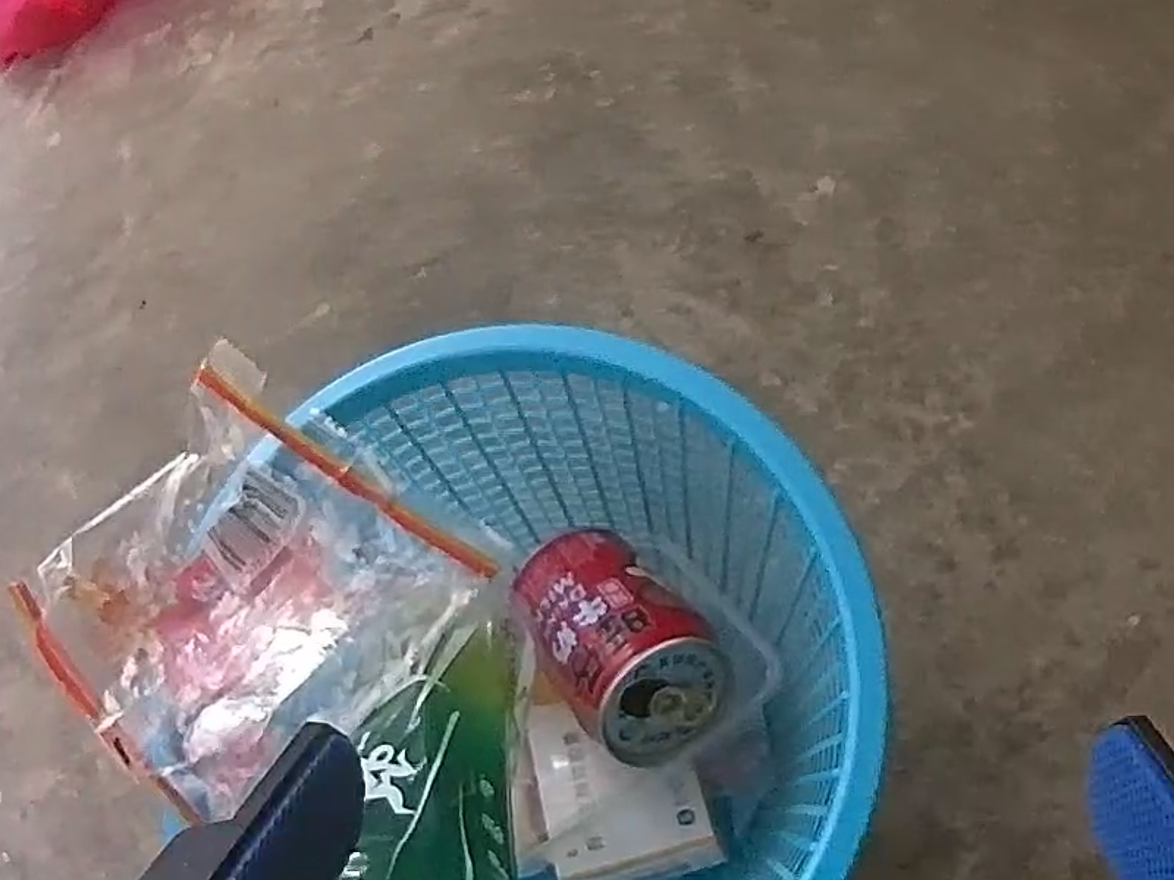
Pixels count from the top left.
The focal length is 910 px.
1. Is the width of the red can above 8 centimeters?
No
2. So how long's the red can? Answer in cm. Reply in plain English.
8.1 centimeters, roughly.
3. I'd like the distance from the camera to the red can. Answer in cm. Reply in plain English.
The depth is 27.9 centimeters.
